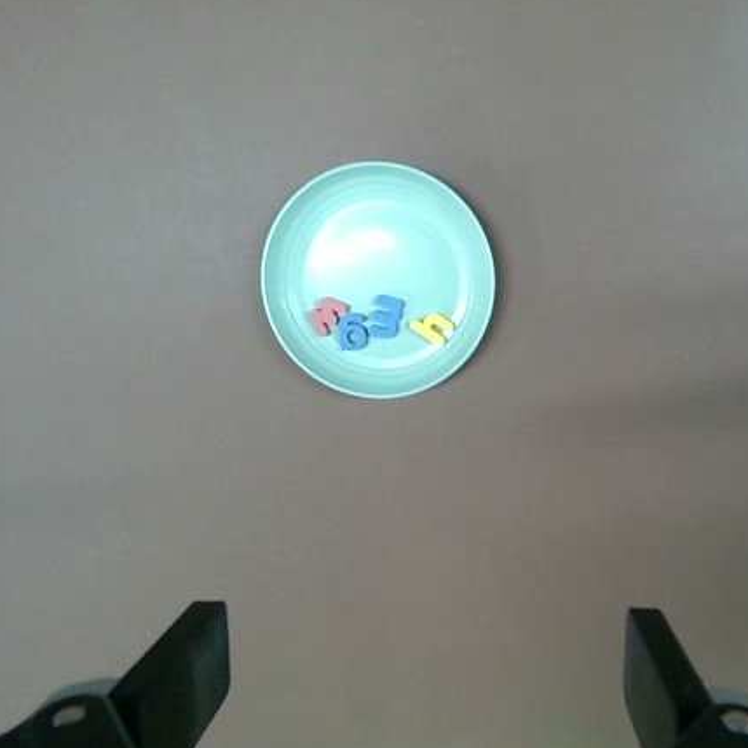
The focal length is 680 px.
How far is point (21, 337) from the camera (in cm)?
61.1
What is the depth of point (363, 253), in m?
0.589
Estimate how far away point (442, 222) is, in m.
0.581
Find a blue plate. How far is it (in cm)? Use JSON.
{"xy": [379, 278], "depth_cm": 59.3}
